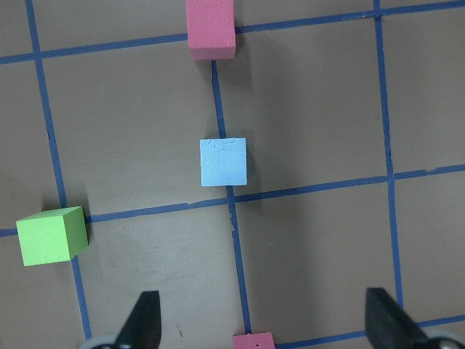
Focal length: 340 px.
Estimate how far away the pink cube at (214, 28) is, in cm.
42.0
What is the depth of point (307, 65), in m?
0.48
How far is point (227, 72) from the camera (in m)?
0.48
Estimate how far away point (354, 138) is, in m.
0.49
